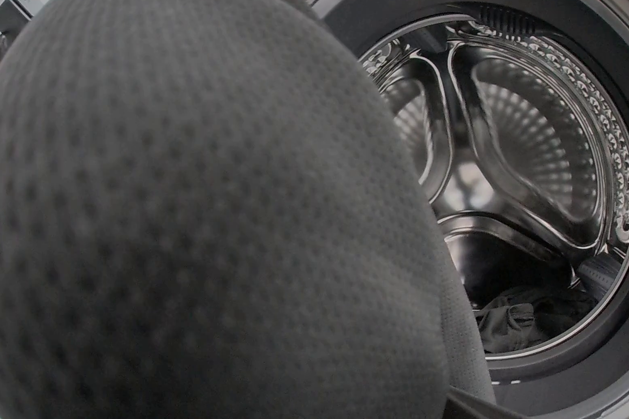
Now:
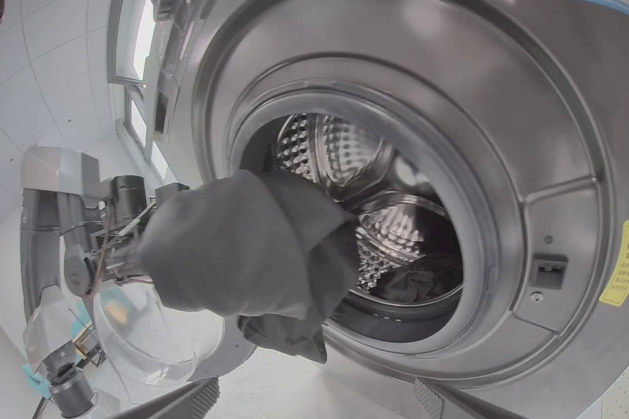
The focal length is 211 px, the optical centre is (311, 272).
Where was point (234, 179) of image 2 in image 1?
moved
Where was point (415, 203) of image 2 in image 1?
[473, 230]
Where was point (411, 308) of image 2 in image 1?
[546, 349]
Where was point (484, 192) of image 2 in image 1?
moved
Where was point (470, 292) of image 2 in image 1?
moved
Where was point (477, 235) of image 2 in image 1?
moved
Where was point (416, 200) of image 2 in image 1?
[476, 225]
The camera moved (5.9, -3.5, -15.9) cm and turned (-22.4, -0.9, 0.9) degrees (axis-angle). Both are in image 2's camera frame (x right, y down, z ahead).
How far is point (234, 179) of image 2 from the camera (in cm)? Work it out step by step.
Match in image 1: it moved, so can't triangulate
Estimated depth ≈ 14.4 cm
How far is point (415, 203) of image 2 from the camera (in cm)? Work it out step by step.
Match in image 1: (473, 230)
Lens distortion: too large to triangulate
Estimated depth ≈ 39.6 cm
